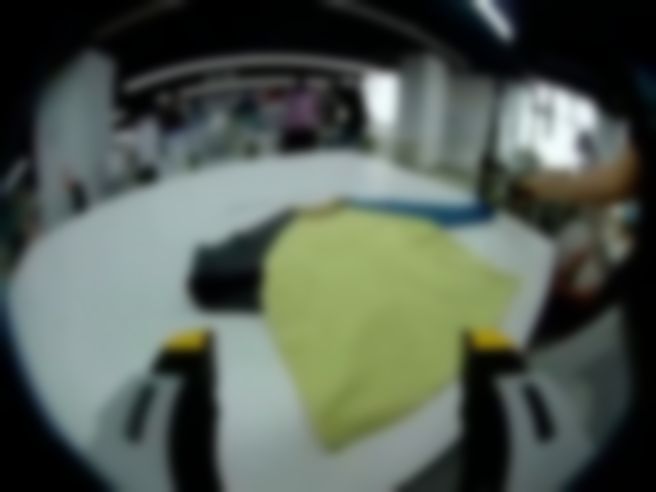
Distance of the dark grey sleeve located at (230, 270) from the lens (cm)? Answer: 27.3 cm
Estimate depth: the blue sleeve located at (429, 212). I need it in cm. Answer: 48.5 cm
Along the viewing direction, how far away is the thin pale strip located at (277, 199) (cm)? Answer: 54.1 cm
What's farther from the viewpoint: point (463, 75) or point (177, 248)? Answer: point (463, 75)
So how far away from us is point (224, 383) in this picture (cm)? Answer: 15.9 cm
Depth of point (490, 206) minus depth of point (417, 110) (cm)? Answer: -307.2 cm
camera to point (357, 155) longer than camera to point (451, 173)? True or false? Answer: false
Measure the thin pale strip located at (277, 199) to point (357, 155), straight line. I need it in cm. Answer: 69.3 cm
